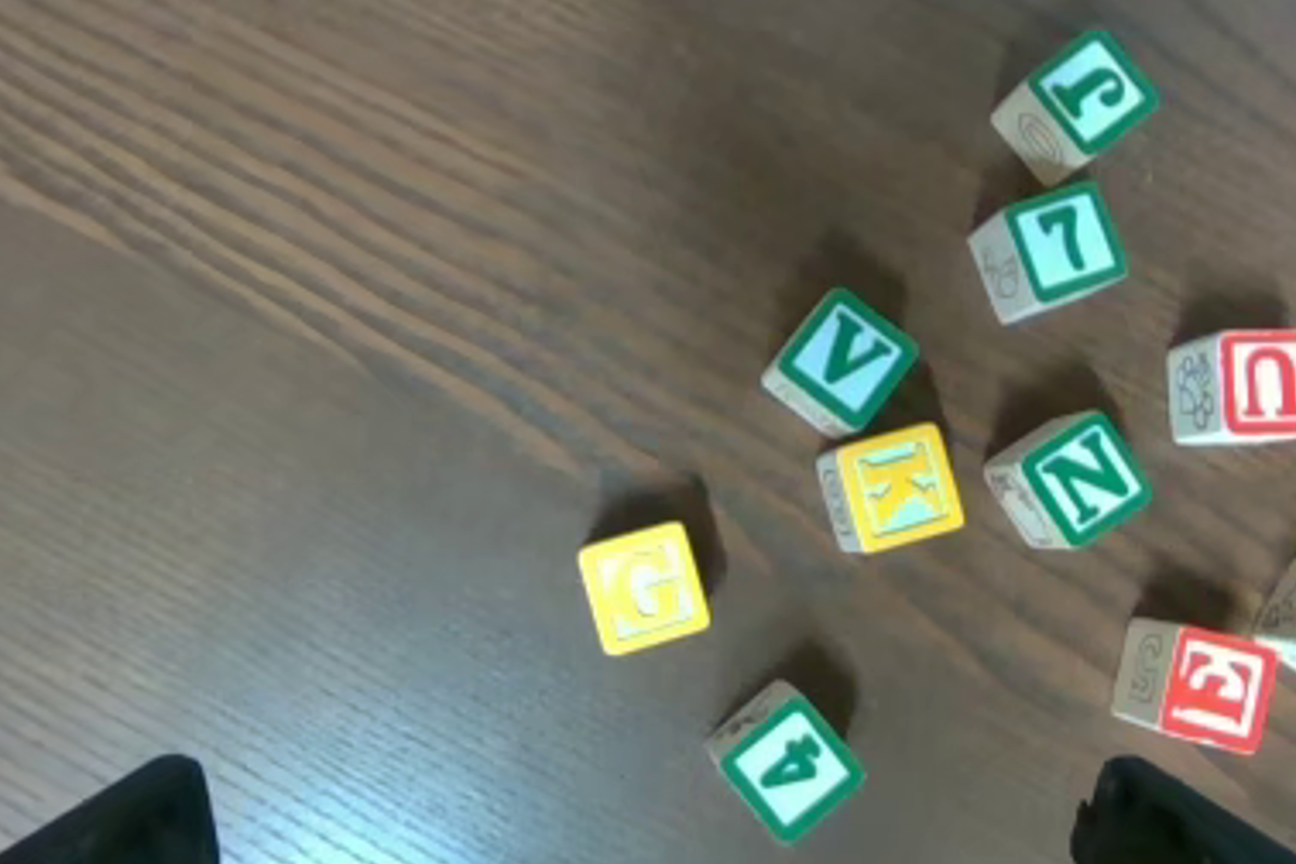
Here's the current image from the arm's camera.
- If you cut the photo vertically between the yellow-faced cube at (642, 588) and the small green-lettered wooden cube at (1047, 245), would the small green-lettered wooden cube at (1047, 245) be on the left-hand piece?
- no
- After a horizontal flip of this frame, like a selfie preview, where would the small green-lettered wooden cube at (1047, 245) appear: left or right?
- left
